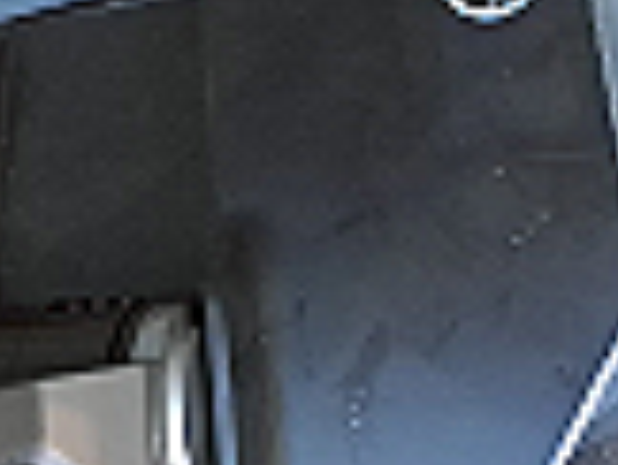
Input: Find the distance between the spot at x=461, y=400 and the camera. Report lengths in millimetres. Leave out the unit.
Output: 382
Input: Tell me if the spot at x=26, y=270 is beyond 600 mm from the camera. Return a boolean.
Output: False
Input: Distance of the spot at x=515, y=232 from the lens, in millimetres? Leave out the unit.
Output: 398
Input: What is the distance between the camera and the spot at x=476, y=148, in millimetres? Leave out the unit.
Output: 410
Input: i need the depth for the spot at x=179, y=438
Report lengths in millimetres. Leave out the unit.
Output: 315
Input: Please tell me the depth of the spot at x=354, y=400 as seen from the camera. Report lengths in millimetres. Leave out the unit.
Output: 387
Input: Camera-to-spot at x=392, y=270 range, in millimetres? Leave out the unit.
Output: 401
